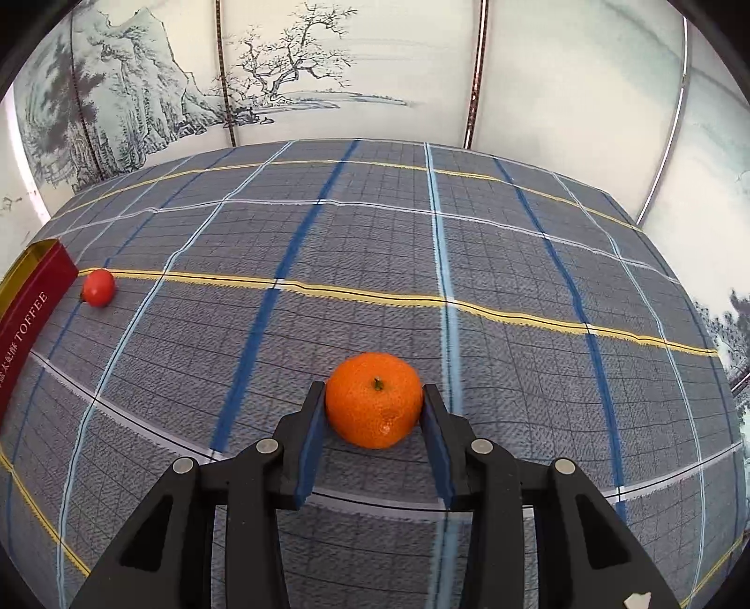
Test: the dimpled round orange width greater than 20 millimeters? Answer yes or no.
yes
